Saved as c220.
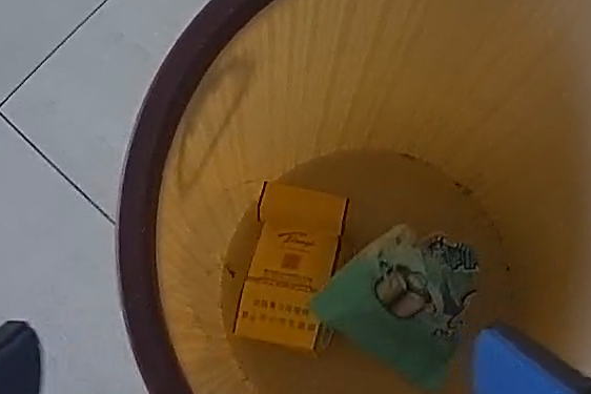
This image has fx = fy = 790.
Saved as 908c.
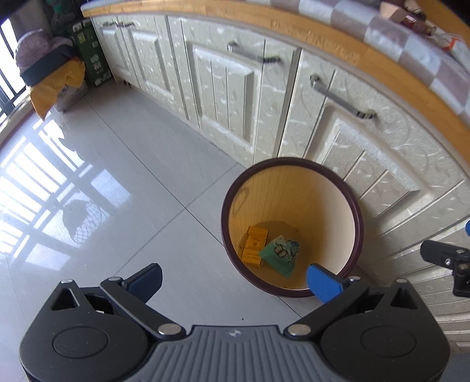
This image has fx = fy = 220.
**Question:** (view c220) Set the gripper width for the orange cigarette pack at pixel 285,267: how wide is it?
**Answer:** 5.1 centimeters

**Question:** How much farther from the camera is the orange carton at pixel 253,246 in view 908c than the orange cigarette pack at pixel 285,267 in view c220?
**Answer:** 8.4 centimeters

